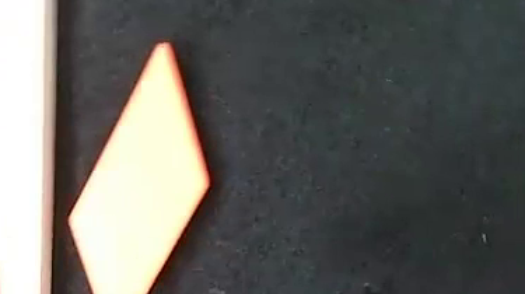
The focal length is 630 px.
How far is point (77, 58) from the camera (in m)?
0.156
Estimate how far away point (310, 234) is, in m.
0.166
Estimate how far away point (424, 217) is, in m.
0.167
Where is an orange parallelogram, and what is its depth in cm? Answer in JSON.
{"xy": [139, 189], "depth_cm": 15.3}
